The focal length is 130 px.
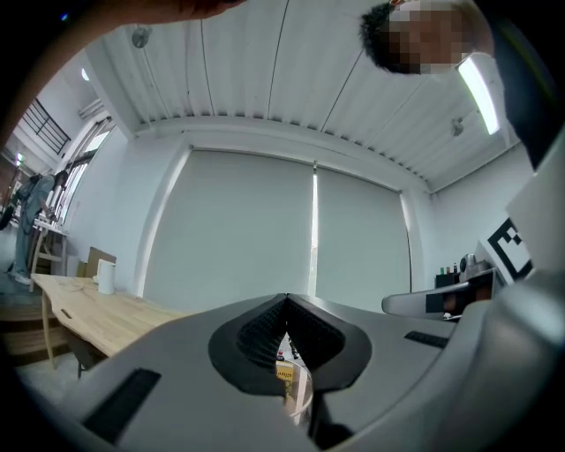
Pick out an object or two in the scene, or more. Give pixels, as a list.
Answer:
- book (284, 373)

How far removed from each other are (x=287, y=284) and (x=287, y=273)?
11.5 cm

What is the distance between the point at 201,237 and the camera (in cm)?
122.2

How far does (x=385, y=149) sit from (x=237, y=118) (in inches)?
84.54

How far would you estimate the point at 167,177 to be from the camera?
116.6cm

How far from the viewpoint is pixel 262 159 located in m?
1.607

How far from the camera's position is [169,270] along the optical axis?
1.064 metres

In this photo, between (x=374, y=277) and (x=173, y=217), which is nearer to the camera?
(x=173, y=217)

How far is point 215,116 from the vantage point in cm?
132.8

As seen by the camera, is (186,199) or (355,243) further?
(355,243)

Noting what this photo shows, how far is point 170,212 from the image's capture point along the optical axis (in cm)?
120.9

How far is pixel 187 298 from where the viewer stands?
1037 mm

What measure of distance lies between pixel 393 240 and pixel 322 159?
5.139 ft

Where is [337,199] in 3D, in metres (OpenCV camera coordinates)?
(0.689, -0.362, 1.628)

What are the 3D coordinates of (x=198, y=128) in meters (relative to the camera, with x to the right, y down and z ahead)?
(-1.099, -1.279, 1.299)

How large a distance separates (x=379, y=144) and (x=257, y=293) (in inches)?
98.81

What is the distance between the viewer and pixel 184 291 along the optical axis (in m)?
1.050
